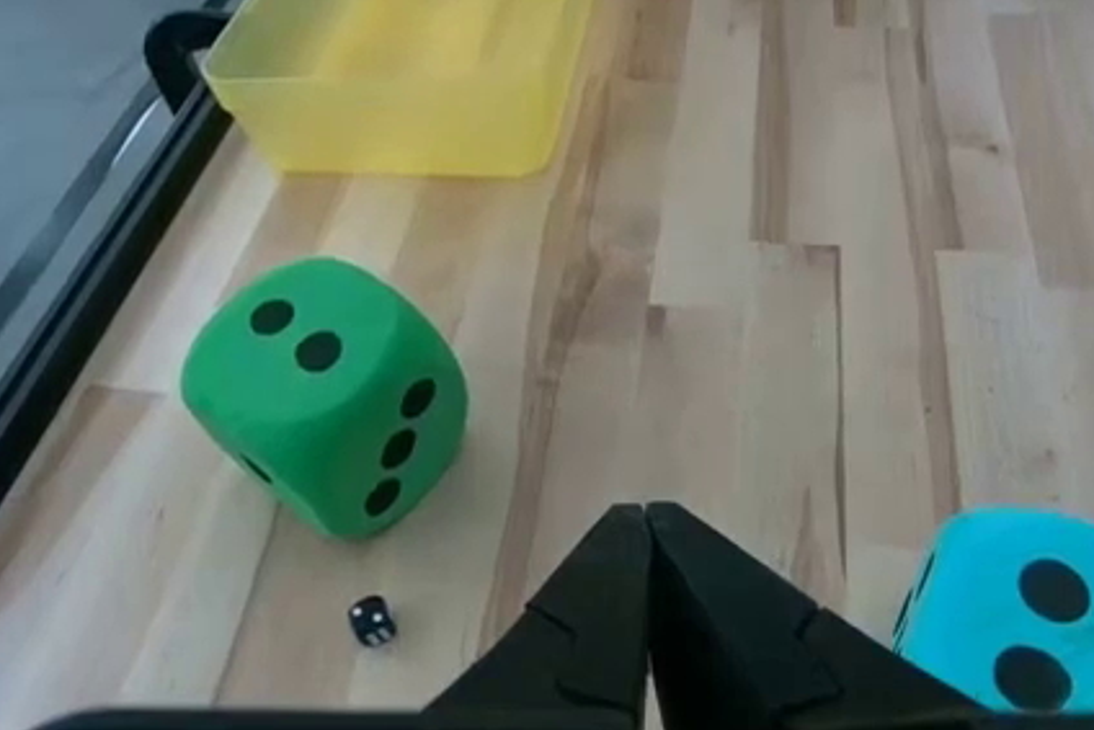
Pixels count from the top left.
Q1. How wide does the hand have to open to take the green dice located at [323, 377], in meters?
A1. 0.105m

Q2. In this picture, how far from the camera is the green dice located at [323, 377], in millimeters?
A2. 287mm

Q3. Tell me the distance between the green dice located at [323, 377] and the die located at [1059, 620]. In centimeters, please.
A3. 23.1cm

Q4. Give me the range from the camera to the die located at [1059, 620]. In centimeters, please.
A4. 21.2cm

